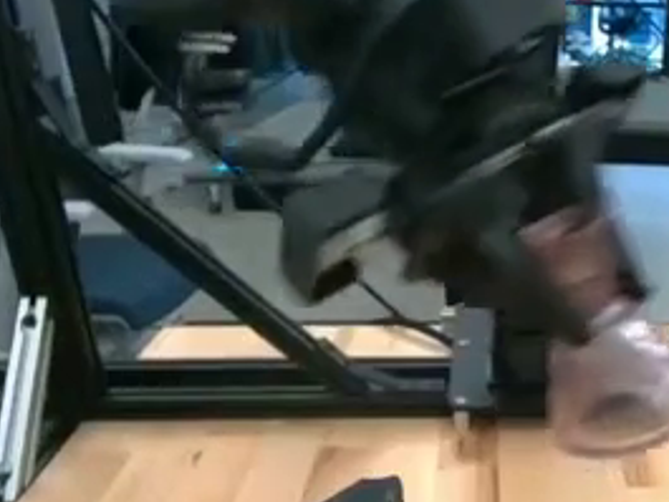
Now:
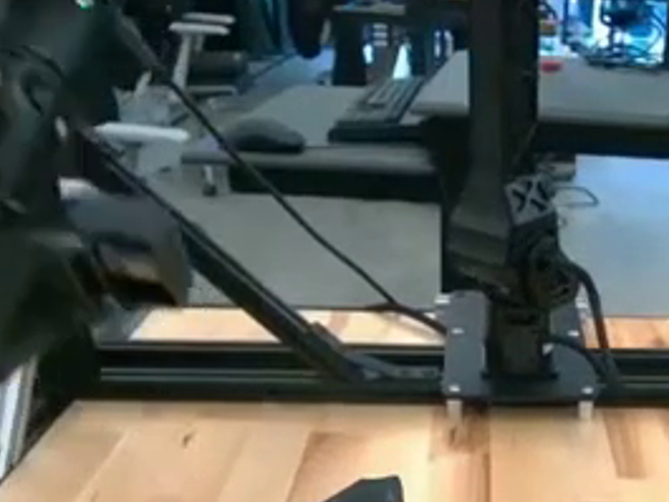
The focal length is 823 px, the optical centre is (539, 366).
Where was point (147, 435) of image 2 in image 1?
[156, 454]
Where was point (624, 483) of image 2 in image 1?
[633, 491]
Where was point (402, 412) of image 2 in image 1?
[409, 425]
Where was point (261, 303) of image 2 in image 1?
[265, 318]
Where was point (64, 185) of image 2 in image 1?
[69, 207]
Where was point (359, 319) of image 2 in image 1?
[365, 333]
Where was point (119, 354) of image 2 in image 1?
[128, 374]
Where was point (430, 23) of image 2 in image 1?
hidden
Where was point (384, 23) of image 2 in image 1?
hidden
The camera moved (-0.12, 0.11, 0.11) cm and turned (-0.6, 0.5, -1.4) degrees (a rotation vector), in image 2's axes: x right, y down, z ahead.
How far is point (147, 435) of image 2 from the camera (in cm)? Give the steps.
Same point in image 1: (156, 454)
Lens distortion: small
Corrected for the turn = (156, 454) rotated by (0.6, -0.5, 1.4) degrees = (146, 436)
Shift in x = 146 − 147 = -1 px, too small to triangulate
Depth by eye ≈ 61.7 cm
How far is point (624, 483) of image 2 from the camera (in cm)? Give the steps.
Same point in image 1: (633, 491)
Lens distortion: small
Corrected for the turn = (633, 491) rotated by (0.6, -0.5, 1.4) degrees = (623, 484)
Shift in x = 623 − 624 = -1 px, too small to triangulate
Depth by eye ≈ 59.5 cm
